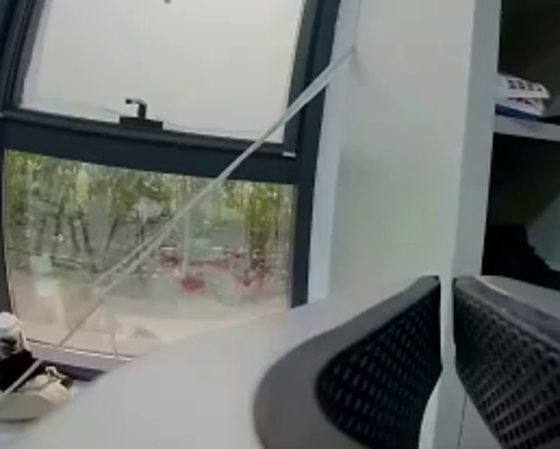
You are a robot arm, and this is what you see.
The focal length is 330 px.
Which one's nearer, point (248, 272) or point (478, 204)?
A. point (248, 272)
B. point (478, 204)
B
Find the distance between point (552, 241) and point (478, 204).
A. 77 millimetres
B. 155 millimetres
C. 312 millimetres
C
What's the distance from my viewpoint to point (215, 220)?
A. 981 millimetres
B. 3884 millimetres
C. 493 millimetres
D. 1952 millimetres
A
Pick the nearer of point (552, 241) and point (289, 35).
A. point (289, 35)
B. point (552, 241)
B
